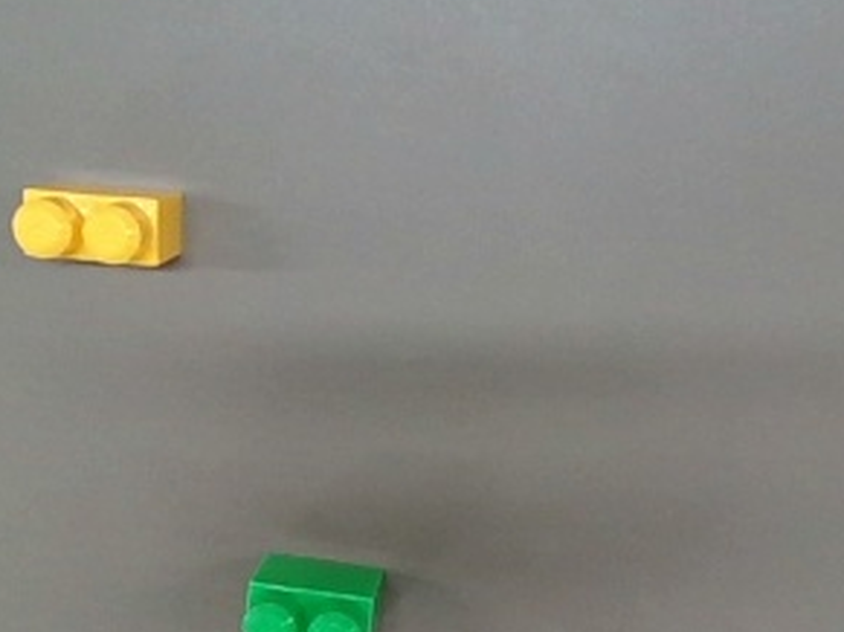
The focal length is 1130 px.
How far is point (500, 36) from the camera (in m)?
0.52
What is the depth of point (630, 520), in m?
0.57
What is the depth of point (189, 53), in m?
0.52
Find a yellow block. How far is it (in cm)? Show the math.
Position in the image: (65, 224)
Opposite edges: (13, 227), (184, 227)
Size in pixels = 184 - 13 = 171 px
Real size ≈ 7.5 cm
Depth = focal length × real size / size in pixels = 1130 × 7.5 / 171 = 49.6 cm
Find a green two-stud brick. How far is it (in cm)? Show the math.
Position in the image: (303, 601)
Opposite edges: (246, 598), (375, 617)
Size in pixels = √((375 - 246)² + (617 - 598)²) = 130 px
Real size ≈ 6.3 cm
Depth = focal length × real size / size in pixels = 1130 × 6.3 / 130 = 54.8 cm
